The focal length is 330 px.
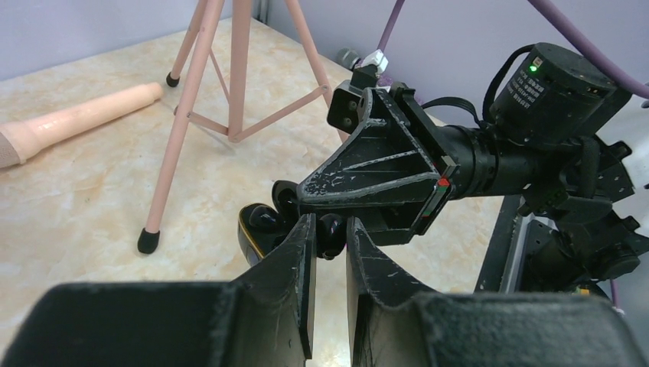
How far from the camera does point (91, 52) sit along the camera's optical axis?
0.558 metres

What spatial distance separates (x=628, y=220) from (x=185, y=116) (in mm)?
460

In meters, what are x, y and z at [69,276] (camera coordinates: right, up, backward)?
(-0.259, -0.092, -0.324)

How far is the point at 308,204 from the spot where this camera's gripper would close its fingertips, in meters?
0.030

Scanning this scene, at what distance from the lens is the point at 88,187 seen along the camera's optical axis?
1.288 feet

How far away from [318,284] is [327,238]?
26.0 cm

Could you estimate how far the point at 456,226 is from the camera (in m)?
0.496

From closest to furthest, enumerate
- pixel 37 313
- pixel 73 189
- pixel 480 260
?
pixel 37 313
pixel 73 189
pixel 480 260

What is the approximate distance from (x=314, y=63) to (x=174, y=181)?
235mm

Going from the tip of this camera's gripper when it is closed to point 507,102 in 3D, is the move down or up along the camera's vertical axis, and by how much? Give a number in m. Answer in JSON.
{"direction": "up", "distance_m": 0.078}

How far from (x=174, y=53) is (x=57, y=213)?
378mm

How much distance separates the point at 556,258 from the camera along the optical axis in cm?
42.5

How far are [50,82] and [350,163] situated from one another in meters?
0.538

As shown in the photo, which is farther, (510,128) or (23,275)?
(23,275)

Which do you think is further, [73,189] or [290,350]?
[73,189]

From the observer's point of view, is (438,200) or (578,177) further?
(578,177)

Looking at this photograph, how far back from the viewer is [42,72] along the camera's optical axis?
19.78 inches

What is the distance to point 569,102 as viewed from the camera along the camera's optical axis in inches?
8.21

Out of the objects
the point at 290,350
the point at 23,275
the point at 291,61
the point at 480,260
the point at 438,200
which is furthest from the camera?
the point at 291,61

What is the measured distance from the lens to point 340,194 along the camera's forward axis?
0.181m

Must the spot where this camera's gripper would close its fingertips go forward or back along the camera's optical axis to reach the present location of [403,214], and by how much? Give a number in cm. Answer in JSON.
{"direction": "forward", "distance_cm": 6.9}

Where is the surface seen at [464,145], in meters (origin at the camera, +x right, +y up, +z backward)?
(0.097, 0.027, -0.238)

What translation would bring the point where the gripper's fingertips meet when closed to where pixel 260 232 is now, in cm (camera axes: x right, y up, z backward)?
(-3.8, -0.8, -3.3)

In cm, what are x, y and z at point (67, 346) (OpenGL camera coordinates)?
(-2.4, -1.5, -3.0)

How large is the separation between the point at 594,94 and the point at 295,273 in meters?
0.225

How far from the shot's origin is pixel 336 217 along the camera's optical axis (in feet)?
0.486

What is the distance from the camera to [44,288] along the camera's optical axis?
12.26 inches
